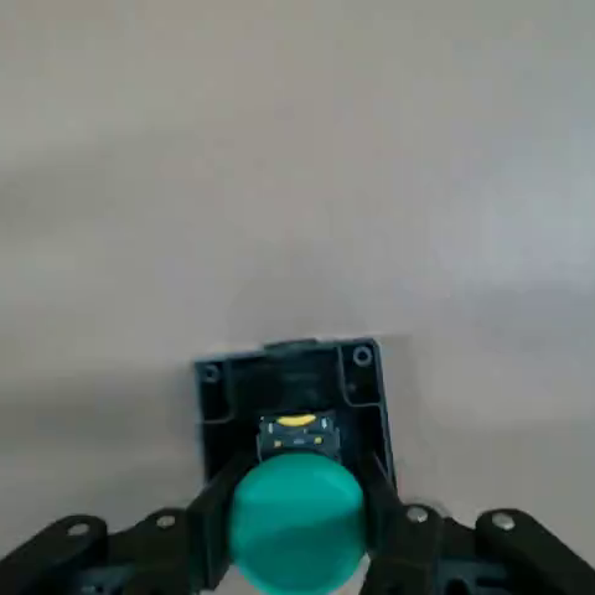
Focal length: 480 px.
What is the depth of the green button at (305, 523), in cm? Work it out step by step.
Physical span ≈ 3.6 cm
Opposite edges: (229, 523), (365, 523)
Span in the image = 365 - 229 = 136 px
Distance from the camera = focal length × physical span / span in the image = 480 × 3.6 / 136 = 12.7 cm
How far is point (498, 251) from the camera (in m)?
0.204
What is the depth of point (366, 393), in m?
0.186
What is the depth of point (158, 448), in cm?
20.9
